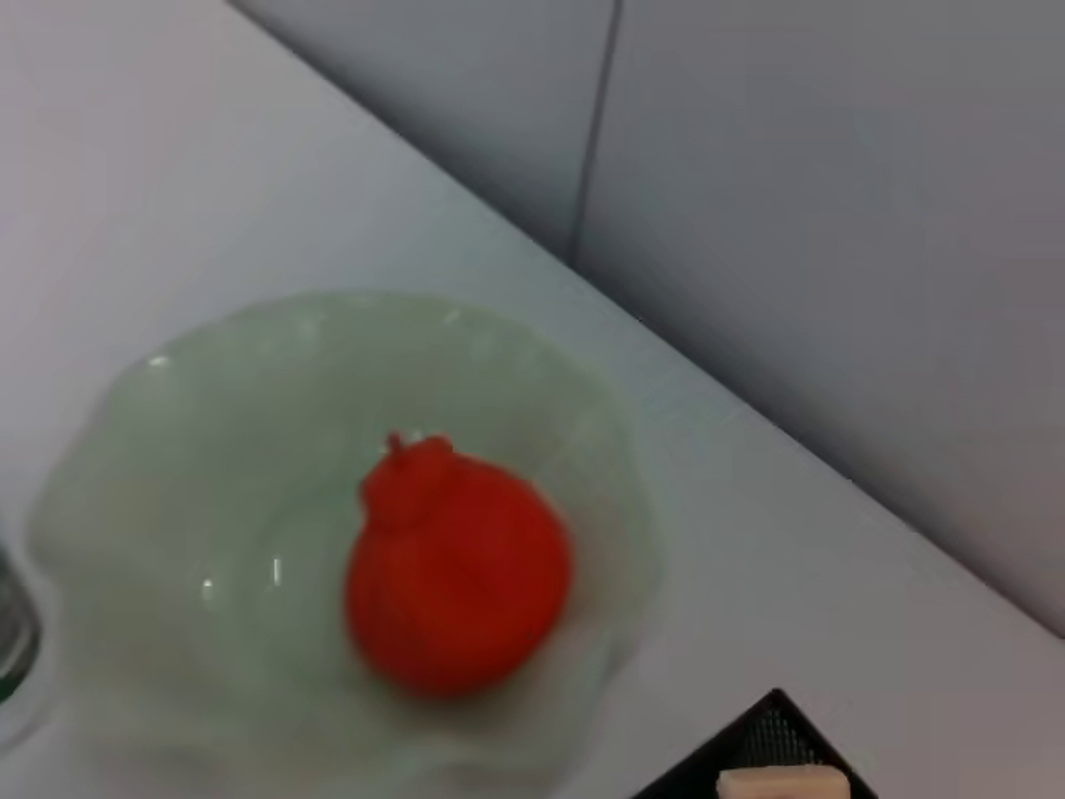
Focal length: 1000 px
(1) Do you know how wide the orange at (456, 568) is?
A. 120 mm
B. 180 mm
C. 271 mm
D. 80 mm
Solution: D
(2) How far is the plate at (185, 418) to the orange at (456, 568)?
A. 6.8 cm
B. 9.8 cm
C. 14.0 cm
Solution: C
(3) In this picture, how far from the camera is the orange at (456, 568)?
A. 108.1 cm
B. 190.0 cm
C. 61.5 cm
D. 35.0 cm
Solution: D
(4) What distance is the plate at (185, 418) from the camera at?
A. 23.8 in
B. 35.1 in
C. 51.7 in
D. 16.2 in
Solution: D
